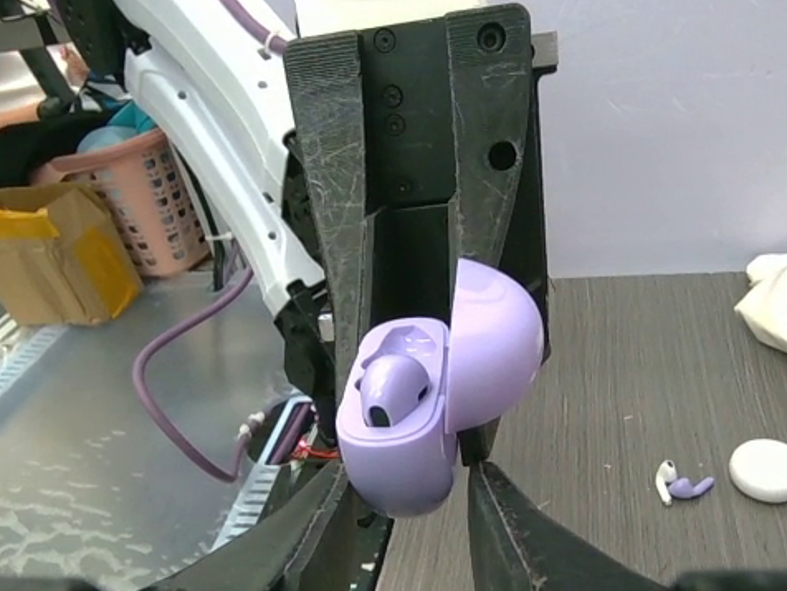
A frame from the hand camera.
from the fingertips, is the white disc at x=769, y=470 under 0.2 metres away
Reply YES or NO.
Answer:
NO
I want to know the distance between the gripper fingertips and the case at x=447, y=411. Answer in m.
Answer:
The case at x=447, y=411 sits 0.038 metres from the gripper's fingertips.
